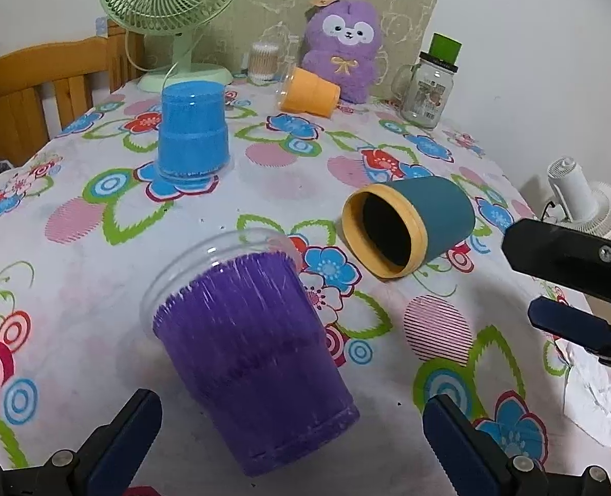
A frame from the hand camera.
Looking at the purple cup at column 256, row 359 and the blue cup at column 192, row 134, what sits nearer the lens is the purple cup.
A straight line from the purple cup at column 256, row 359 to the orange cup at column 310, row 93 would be 15.5 inches long.
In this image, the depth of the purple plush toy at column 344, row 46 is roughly 18.7 inches.
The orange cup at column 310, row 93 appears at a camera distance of 15.8 inches.
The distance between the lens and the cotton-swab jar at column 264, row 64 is 21.3 inches.
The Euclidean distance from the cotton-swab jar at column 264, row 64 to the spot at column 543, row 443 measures 26.7 inches.
